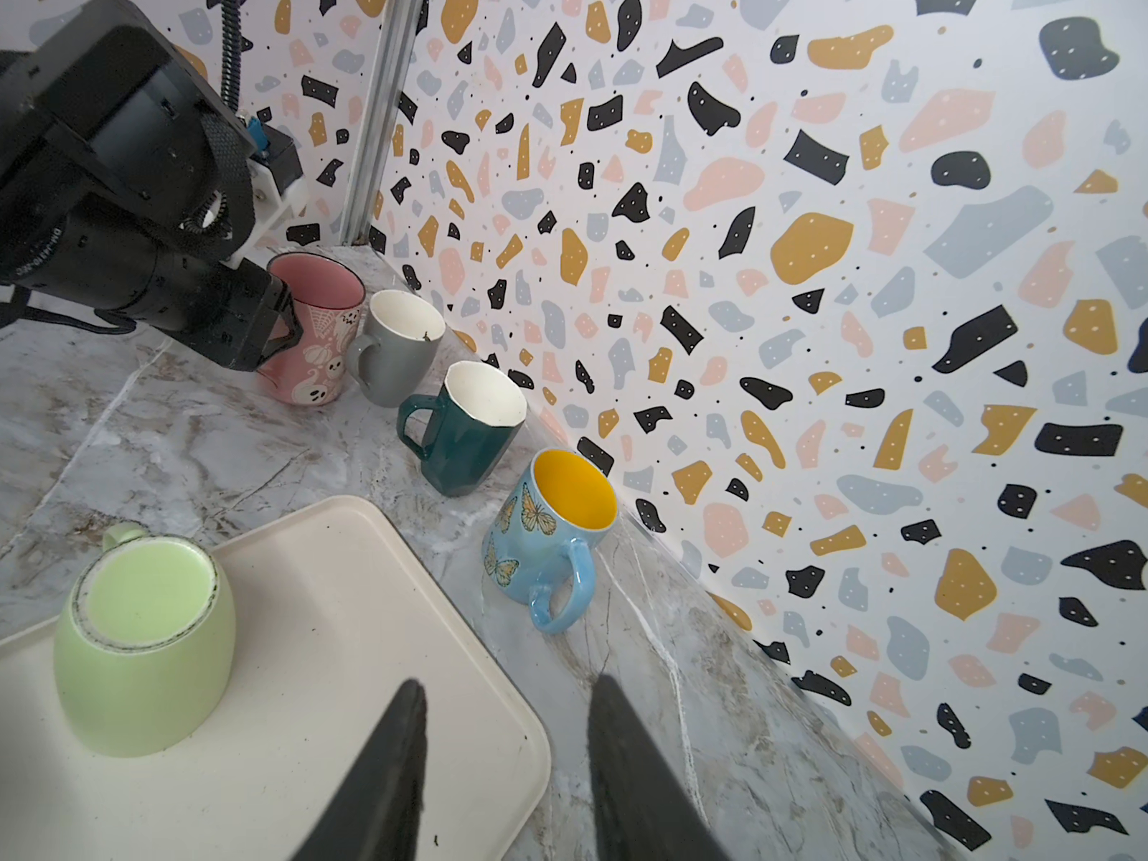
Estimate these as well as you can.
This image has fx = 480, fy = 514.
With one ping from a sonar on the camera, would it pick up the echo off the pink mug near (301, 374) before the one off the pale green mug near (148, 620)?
no
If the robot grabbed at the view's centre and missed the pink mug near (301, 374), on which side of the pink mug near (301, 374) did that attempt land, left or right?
right
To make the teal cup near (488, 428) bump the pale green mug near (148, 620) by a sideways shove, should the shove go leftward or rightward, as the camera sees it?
leftward
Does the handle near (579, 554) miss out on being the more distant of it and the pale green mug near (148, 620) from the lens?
no
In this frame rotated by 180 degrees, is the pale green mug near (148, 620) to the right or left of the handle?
right
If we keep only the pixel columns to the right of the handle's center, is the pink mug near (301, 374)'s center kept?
no
